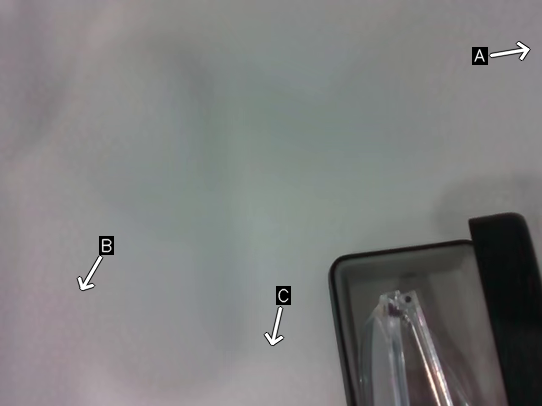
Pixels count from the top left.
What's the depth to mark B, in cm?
24.4cm

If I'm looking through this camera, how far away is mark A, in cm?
25.6cm

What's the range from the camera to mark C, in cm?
23.1cm

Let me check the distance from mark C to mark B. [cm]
9.3cm

